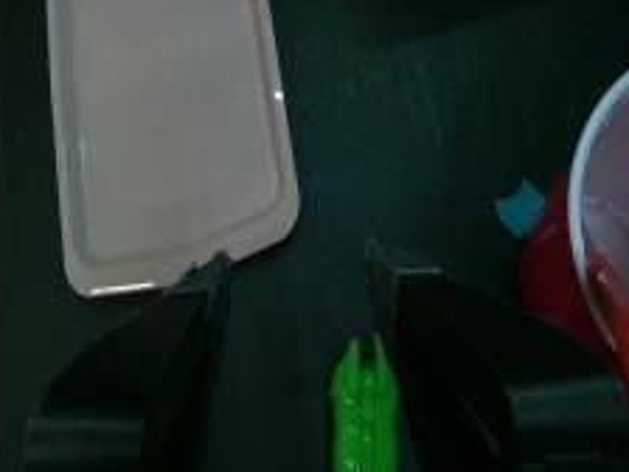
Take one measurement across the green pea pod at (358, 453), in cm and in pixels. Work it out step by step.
Physical span ≈ 3.1 cm
Opposite edges: (335, 453), (397, 453)
Span in pixels = 397 - 335 = 62 px
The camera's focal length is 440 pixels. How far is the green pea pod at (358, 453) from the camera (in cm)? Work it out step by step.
Depth = focal length * physical span / span in pixels = 440 * 3.1 / 62 = 22.0 cm
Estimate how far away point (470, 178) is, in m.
0.272
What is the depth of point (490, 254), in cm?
26.1
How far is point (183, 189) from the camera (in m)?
0.294
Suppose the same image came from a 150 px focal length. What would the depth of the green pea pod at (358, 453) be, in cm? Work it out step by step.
Depth = focal length * physical span / span in pixels = 150 * 3.1 / 62 = 7.5 cm
